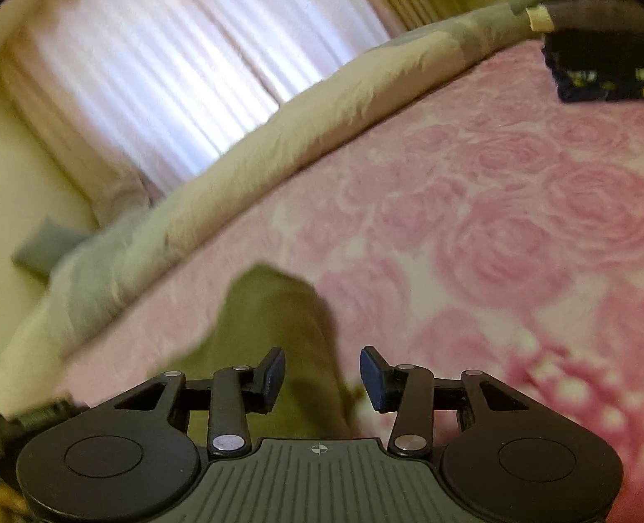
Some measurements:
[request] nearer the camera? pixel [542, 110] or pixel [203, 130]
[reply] pixel [542, 110]
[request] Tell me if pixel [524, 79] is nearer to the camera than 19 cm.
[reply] no
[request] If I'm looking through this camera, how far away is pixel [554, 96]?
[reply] 29.6 cm
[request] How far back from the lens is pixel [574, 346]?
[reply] 12.1 cm
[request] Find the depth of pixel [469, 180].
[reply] 28.2 cm
